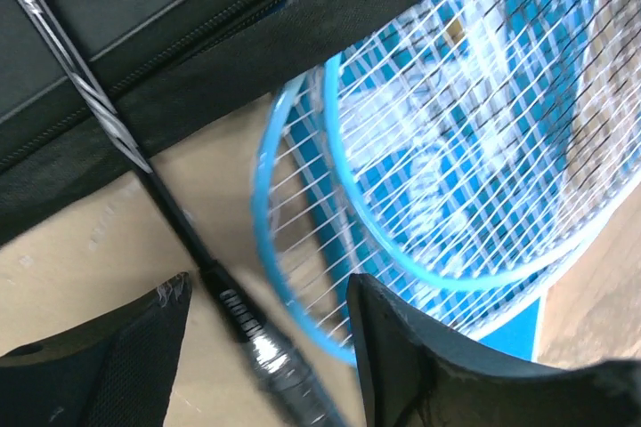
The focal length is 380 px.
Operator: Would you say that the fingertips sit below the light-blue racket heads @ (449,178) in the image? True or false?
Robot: true
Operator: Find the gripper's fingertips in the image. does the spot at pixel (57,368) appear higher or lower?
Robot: lower
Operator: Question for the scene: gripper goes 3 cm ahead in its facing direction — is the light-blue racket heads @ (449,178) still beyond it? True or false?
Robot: true
